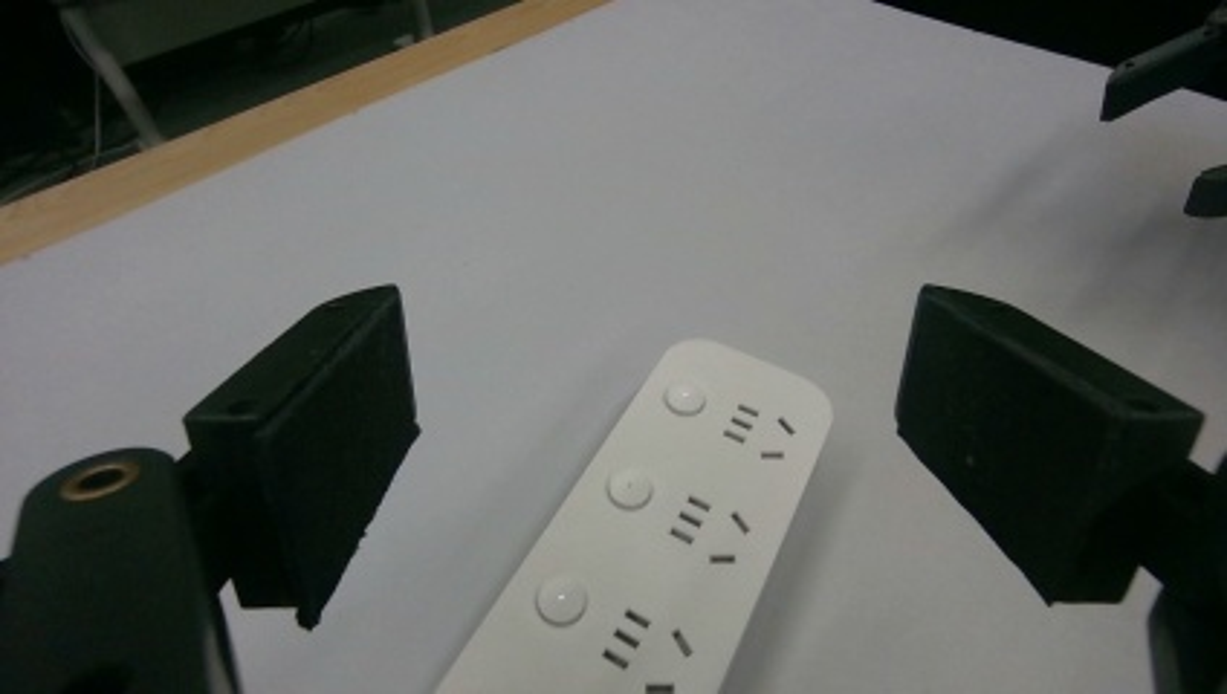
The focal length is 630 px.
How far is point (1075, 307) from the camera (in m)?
0.301
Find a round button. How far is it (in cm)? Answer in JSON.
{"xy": [565, 594], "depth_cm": 18.9}
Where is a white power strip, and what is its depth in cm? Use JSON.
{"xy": [623, 608], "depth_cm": 18.7}
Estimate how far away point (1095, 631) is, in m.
0.207
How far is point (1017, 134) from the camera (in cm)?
39.7
